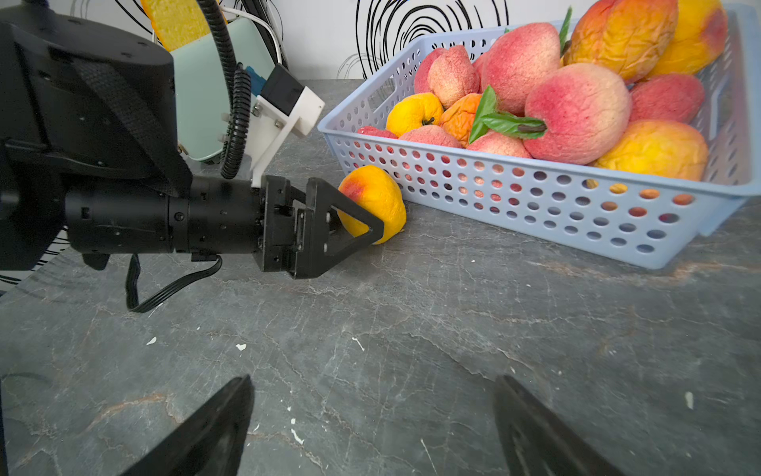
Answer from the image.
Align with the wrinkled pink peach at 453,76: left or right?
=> Easy: right.
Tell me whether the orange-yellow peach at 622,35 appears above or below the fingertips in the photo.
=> The orange-yellow peach at 622,35 appears above the fingertips in the photo.
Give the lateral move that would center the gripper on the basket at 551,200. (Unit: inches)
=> Something like 5.3 in to the right.
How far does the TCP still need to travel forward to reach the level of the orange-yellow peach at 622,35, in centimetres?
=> The orange-yellow peach at 622,35: 19.2 cm.
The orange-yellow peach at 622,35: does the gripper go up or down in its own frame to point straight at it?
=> Move up.
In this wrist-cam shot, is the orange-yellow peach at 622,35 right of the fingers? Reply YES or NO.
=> YES
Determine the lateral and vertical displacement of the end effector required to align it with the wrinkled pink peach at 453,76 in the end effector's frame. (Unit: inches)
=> You'd move 3.6 in to the right and 4.1 in up.
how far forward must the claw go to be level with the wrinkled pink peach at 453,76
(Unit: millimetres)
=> 294 mm along the approach axis.
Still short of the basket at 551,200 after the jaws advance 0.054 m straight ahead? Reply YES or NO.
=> YES
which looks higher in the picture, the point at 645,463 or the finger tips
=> The finger tips are higher in the picture.
